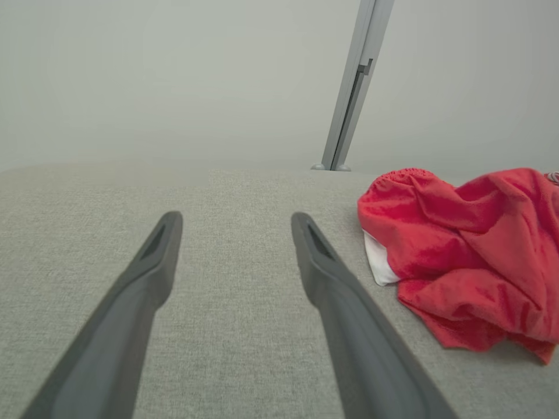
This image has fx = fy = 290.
Can you see whether the spot at pixel (x=535, y=98) or the spot at pixel (x=170, y=24) is farther from the camera? spot at pixel (x=535, y=98)
whats closer to the camera the spot at pixel (x=250, y=357) or the spot at pixel (x=372, y=119) spot at pixel (x=250, y=357)
Distance of the spot at pixel (x=375, y=318) from the lens in inches? 2.7
The spot at pixel (x=381, y=108) is how far from the camera in inches? 28.8
From the camera, how far is the spot at pixel (x=266, y=92) in inches? 26.2
